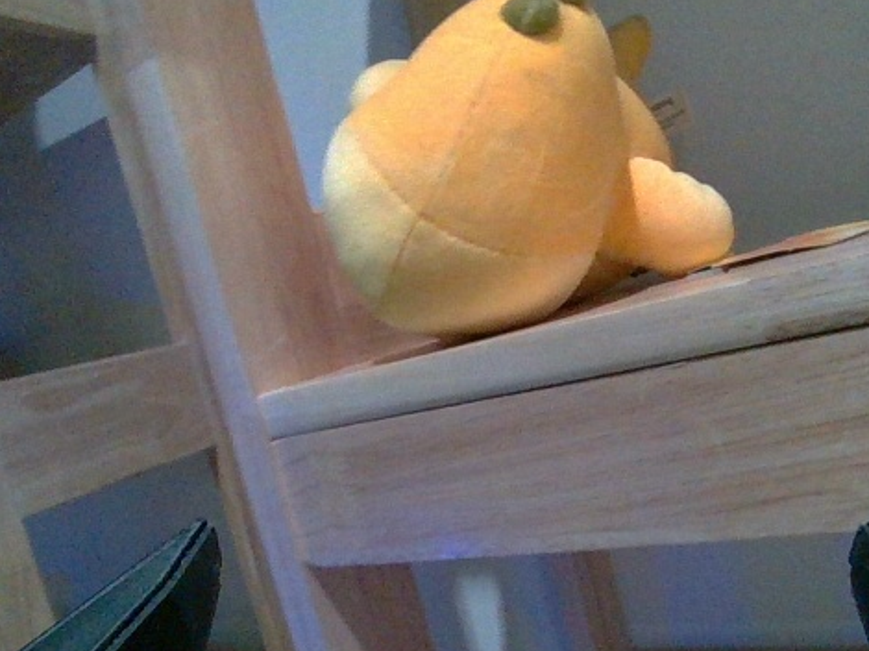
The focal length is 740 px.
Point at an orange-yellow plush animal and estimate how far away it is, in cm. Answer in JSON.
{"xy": [498, 156], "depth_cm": 22.1}
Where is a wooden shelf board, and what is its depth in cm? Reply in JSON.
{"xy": [673, 396], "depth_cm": 20.2}
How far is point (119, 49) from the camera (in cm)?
27.2
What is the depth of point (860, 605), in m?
0.098
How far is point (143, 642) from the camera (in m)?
0.078
